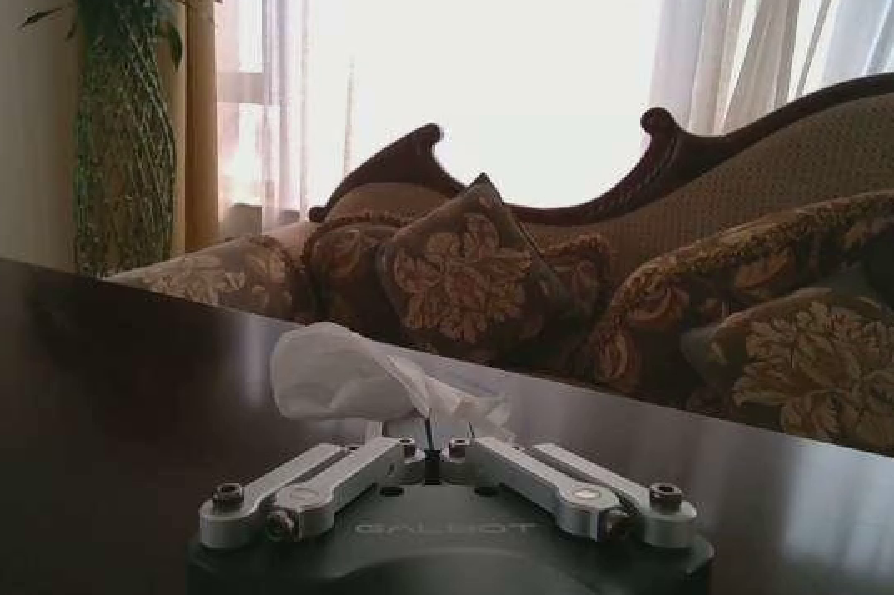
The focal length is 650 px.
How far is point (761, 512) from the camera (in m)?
0.294
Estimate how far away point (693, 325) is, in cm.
122.5
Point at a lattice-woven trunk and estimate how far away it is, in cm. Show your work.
Pixel: (125, 142)
Opposite edges: (77, 155), (174, 155)
Size in the image = 174 - 77 = 97 px
Physical size ≈ 27.4 cm
Depth = focal length · physical size / size in the image = 650 · 27.4 / 97 = 183.6 cm
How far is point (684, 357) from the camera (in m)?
1.213
